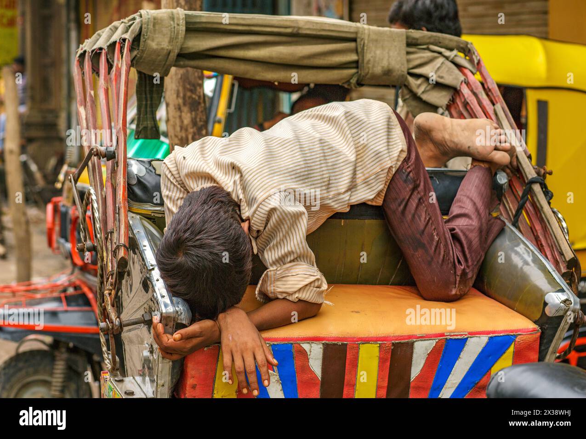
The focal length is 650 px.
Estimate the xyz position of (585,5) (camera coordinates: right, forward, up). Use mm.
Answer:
(2364, 5211, 1730)

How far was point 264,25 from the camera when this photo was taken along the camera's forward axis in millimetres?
2702

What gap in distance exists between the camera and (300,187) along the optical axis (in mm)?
2158

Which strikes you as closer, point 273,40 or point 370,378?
point 370,378

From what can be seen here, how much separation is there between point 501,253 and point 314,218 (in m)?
0.78

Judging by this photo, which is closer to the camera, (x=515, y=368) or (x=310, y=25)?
(x=515, y=368)

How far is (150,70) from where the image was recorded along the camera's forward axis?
2.65 m

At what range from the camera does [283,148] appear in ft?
7.26

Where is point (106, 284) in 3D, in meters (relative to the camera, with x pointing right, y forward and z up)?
(-0.64, 2.21, -0.22)

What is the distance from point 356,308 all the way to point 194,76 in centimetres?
159

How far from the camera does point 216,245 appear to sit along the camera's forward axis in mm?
1892

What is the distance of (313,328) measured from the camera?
2060 mm

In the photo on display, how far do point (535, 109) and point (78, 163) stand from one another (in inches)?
195

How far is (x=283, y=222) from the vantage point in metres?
2.03

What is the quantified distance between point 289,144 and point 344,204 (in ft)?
0.95

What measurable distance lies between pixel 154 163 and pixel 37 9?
369 inches

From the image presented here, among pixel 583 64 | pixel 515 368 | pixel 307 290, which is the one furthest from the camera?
pixel 583 64

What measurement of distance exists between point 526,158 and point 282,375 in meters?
1.39

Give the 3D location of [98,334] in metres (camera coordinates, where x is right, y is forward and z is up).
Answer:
(-0.94, 3.12, -0.56)

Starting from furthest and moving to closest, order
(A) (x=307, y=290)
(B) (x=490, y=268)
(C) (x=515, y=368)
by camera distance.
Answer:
1. (B) (x=490, y=268)
2. (A) (x=307, y=290)
3. (C) (x=515, y=368)

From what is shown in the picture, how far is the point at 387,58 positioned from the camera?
287 cm

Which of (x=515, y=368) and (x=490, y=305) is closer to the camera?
(x=515, y=368)

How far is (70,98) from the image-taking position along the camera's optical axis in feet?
29.7
